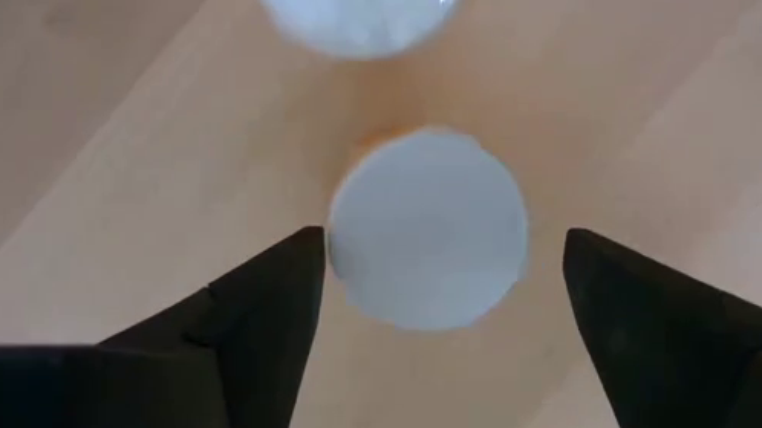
Vertically, in the gripper's view, how far is the white cap located at (427, 228) from the jaws' center line?
Up: 0.7 cm
Is the white cap located at (427, 228) left or right of the gripper, and by how much?
Left: 0.4 cm
